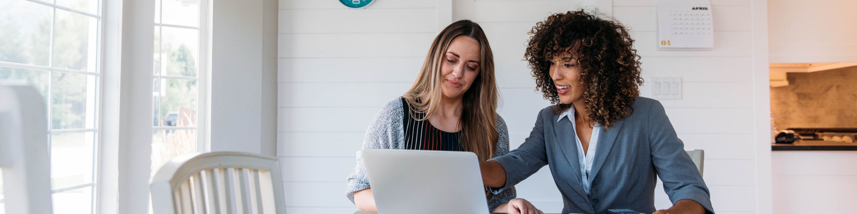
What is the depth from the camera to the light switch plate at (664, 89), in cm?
231.6
